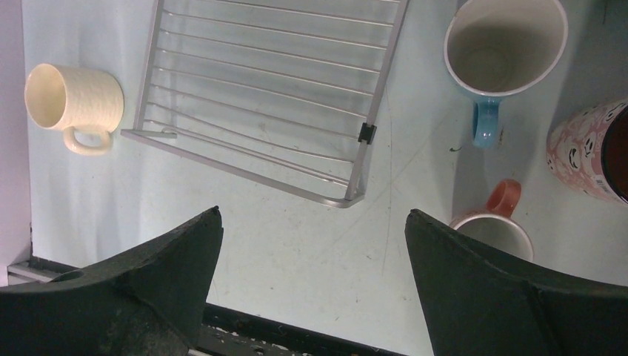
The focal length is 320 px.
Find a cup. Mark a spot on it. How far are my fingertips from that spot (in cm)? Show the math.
Where the fingertips would meet: at (313, 214), depth ~ 14.9 cm
Cup: at (72, 96), depth ~ 43.3 cm
Ahead = object depth - fingertip depth = 43.3 - 14.9 = 28.4 cm
Right of the fingertips ~ -33.2 cm
Down from the fingertips ~ -12.9 cm
Straight-line distance = sqrt(ahead**2 + right**2 + down**2) = sqrt(28.4**2 + (-33.2)**2 + (-12.9)**2) = 45.6 cm
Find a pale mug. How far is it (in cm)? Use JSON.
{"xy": [515, 244], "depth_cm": 27.3}
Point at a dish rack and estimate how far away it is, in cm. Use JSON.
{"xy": [269, 68], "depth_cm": 41.6}
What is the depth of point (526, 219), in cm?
33.1
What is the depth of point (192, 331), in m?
0.113
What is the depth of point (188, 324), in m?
0.109
